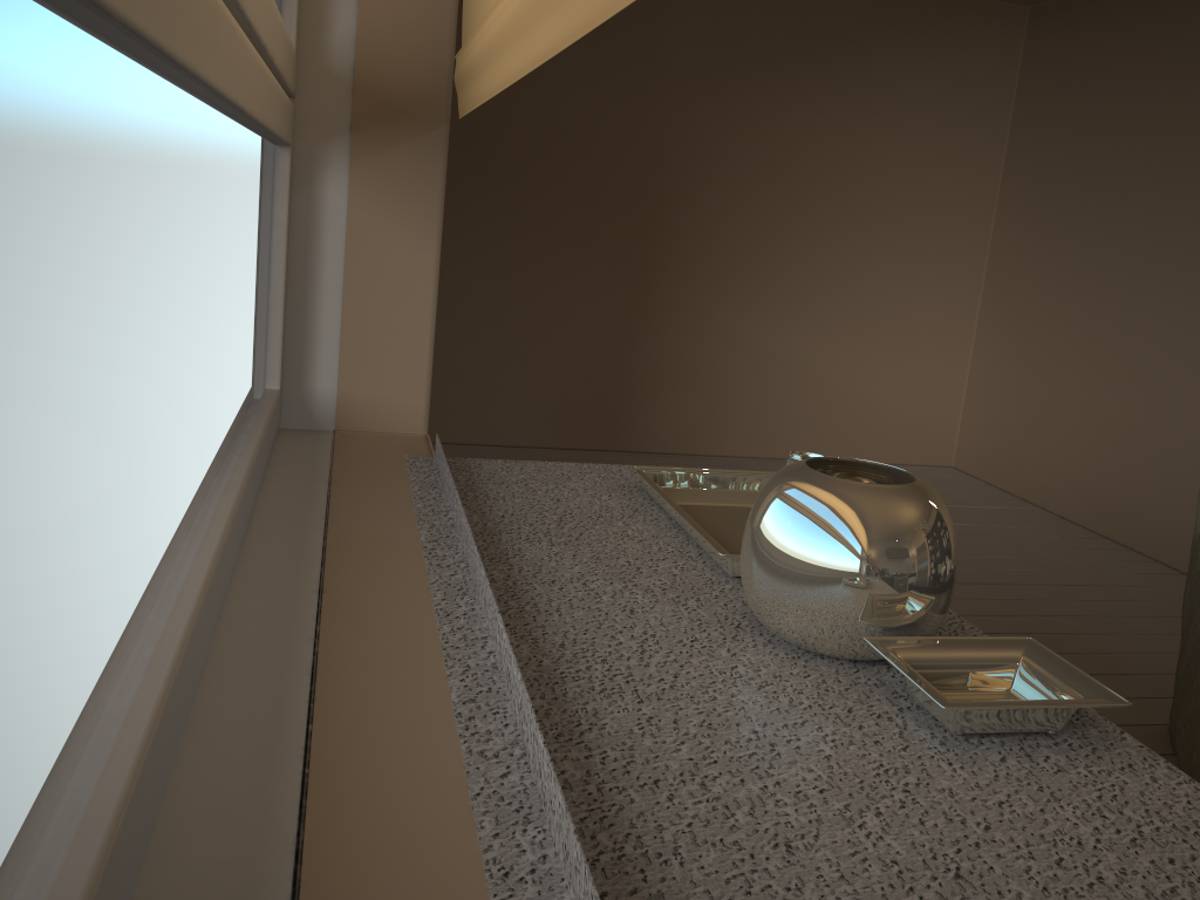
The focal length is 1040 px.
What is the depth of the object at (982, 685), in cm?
100.4
